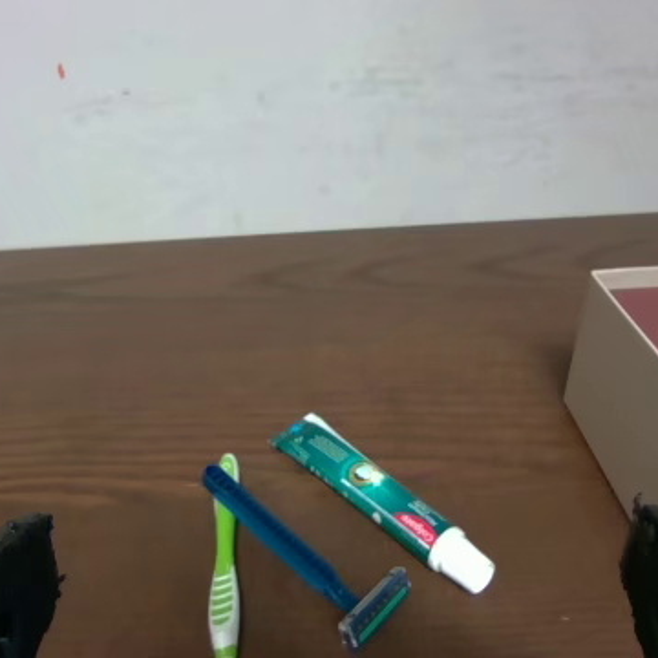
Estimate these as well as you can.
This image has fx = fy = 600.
> The gripper tips — how far from the toothpaste tube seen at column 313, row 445?
about 23.6 cm
> How far left or right should I steer the arm to line up with the blue razor?
right by 1.7 cm
> left or right to line up w/ the green toothbrush?
left
> what is distance of the green toothbrush to the camera
about 25.2 cm
> The blue razor: how far above or below the gripper axis, as the wrist camera sees it?
down by 14.2 cm
> How far up or down in the gripper frame must the TCP shift to be aligned with the green toothbrush?
down by 13.9 cm
